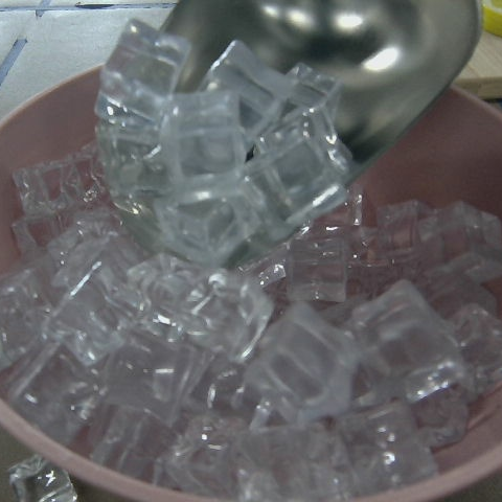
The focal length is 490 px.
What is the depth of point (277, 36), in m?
0.201
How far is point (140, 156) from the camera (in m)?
0.175
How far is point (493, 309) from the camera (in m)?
0.161
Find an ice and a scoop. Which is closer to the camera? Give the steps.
Ice: pixel (301, 371), depth ≈ 13.7 cm
Scoop: pixel (394, 52), depth ≈ 18.4 cm
Compare the depths: 13.7 < 18.4
Closer: ice
